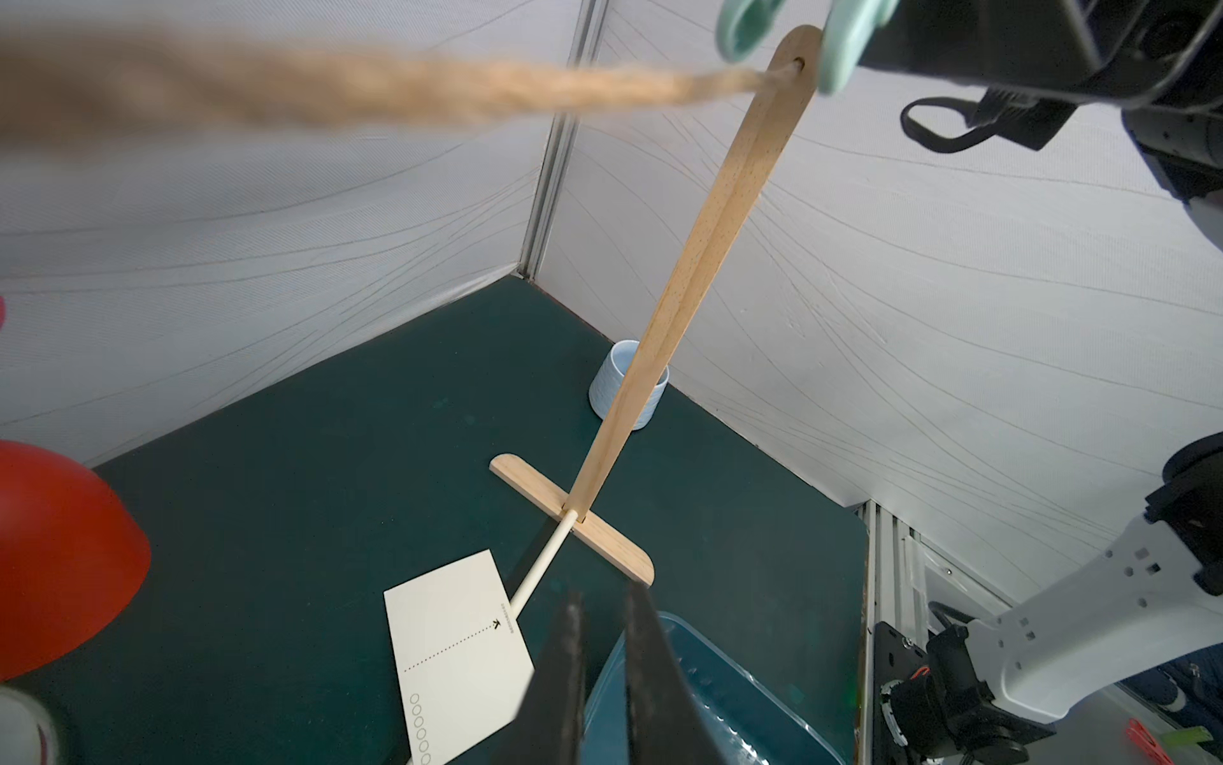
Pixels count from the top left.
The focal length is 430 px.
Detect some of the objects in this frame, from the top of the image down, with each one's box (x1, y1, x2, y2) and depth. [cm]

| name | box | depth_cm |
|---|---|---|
| white paper card | [384, 550, 533, 765] | 36.1 |
| blue plastic bin | [581, 613, 845, 765] | 39.9 |

